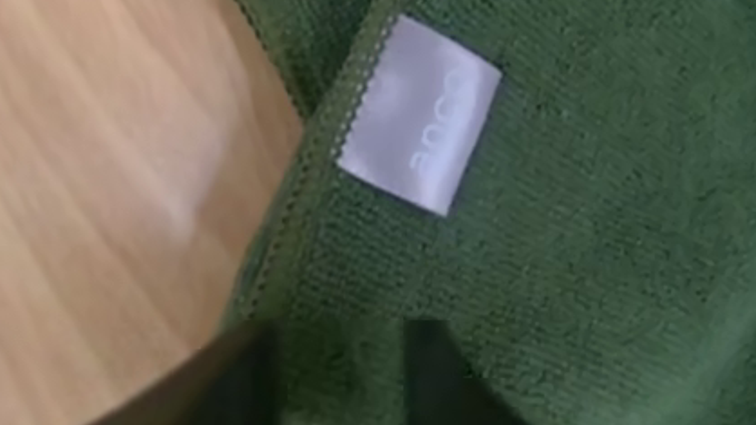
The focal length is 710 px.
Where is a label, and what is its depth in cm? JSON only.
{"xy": [416, 116], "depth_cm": 13.6}
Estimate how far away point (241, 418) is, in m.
0.100
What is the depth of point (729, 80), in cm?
18.5
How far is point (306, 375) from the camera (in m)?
0.130
